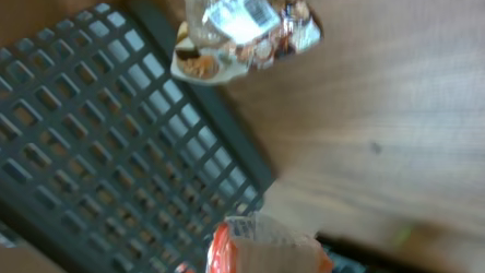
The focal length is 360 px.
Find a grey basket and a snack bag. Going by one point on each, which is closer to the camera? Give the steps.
Grey basket: pixel (97, 155), depth ≈ 37.3 cm
Snack bag: pixel (269, 263), depth ≈ 7.8 cm
Compare the depths: 7.8 < 37.3
Answer: snack bag
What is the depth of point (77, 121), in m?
0.36
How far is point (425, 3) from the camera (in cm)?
20.2
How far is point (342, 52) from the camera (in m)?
0.27
